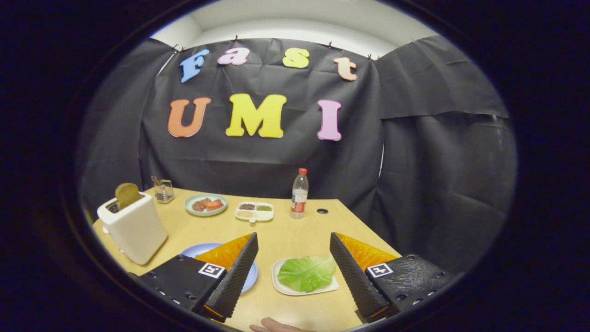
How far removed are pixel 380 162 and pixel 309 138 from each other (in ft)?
1.79

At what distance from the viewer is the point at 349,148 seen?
0.95 m

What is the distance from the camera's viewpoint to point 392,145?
0.86 m

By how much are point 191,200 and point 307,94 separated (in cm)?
97.1

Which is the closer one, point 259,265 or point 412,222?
point 259,265

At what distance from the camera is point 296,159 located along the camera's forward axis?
35.72 inches

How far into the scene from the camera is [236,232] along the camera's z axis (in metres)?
0.42

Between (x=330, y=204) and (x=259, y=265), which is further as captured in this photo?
(x=330, y=204)

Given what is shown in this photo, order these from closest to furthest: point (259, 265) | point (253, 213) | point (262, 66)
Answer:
point (259, 265)
point (253, 213)
point (262, 66)

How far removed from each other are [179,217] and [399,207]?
116.1 centimetres

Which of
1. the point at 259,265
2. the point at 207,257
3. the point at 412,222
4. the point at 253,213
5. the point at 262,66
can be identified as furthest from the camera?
the point at 262,66

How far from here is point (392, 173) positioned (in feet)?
2.78

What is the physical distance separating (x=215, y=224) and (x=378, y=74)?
63.17 inches

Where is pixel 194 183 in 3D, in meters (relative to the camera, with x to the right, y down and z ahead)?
(-0.682, 0.109, 0.789)

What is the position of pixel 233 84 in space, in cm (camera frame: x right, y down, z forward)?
(-43.4, -64.3, 75.8)

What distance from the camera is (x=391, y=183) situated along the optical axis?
0.85m

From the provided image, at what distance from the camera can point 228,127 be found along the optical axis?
2.636 feet

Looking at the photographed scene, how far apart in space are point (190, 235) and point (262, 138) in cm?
70.9

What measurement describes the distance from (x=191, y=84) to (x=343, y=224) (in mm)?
1378

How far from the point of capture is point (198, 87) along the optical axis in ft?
2.30

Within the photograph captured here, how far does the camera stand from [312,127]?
0.89 metres

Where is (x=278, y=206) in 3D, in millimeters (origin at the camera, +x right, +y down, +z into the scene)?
(-98, 203, 683)
